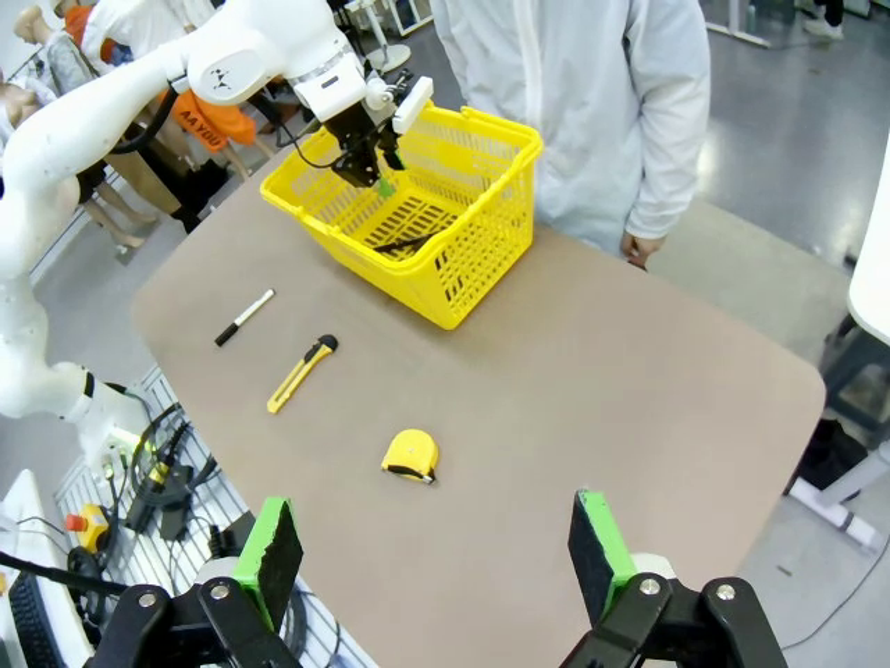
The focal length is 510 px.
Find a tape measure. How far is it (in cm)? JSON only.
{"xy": [413, 455], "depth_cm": 58.7}
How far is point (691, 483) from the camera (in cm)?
49.7
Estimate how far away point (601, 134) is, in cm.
64.6
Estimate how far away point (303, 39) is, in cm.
46.5
